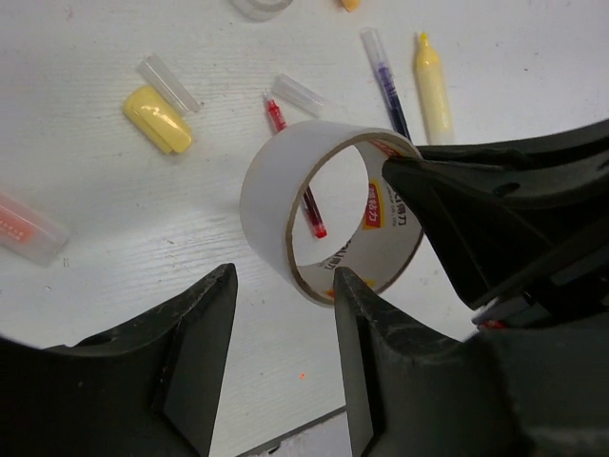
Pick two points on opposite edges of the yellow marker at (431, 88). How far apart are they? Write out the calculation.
Actual size ~ 2.3 cm
Edges: (420, 91), (445, 86)
Apparent size = sqrt((445 - 420)**2 + (91 - 86)**2) = 25 px
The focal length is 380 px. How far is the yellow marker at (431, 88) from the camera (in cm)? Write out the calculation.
Depth = focal length * actual size / apparent size = 380 * 2.3 / 25 = 35.0 cm
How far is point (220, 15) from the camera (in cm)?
25.2
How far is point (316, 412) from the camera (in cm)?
35.4
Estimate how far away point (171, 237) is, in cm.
26.6
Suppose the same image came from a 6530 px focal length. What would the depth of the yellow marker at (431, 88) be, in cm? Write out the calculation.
Depth = focal length * actual size / apparent size = 6530 * 2.3 / 25 = 600.8 cm
